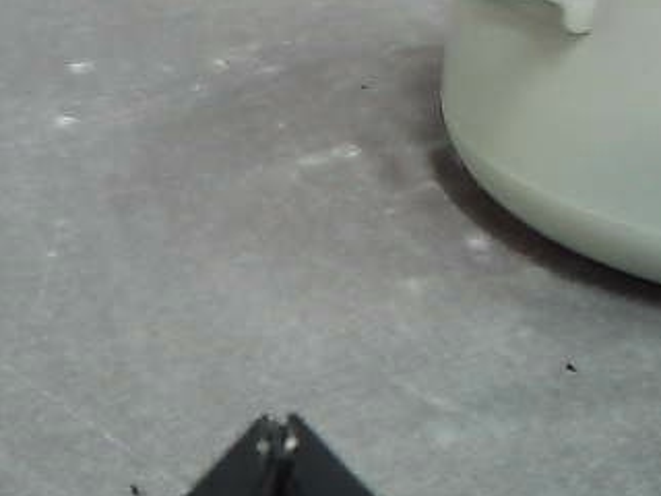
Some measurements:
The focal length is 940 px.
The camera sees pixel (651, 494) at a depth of 26.8 cm.
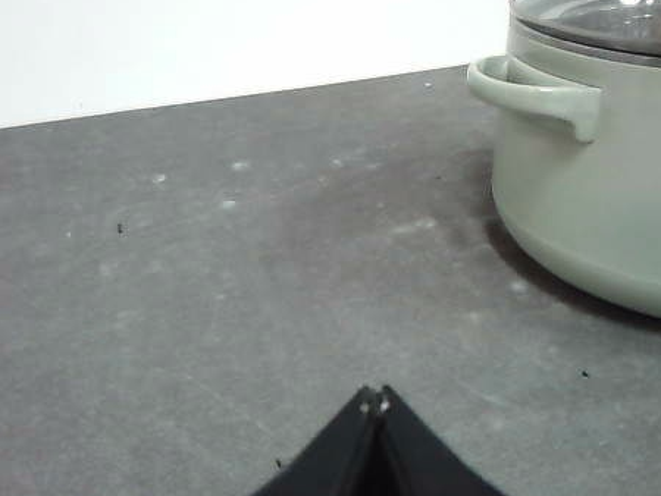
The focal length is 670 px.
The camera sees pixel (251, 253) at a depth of 42.8 cm.
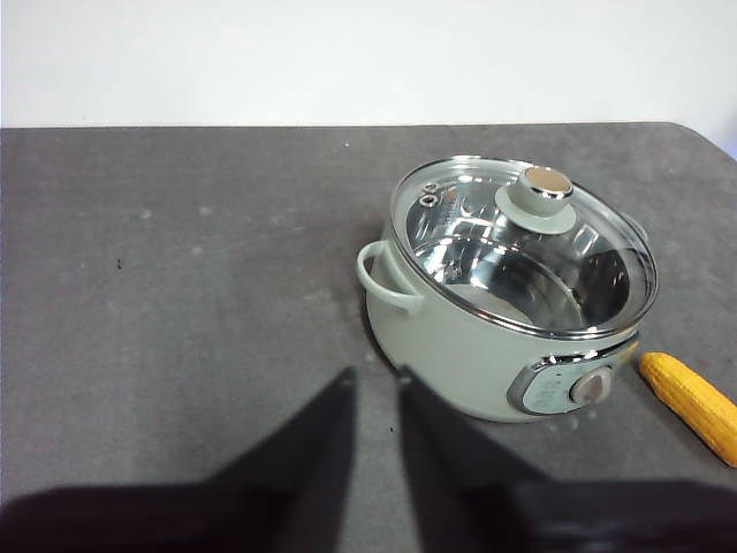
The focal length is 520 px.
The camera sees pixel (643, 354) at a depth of 56.0 cm.
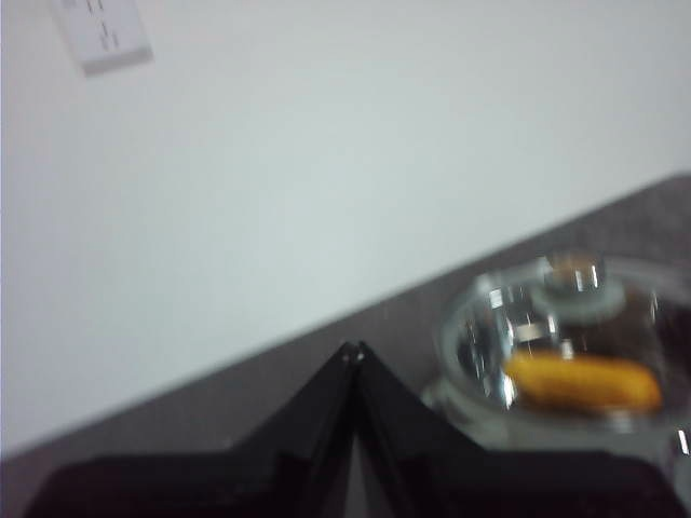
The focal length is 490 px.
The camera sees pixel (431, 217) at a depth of 85.3 cm.
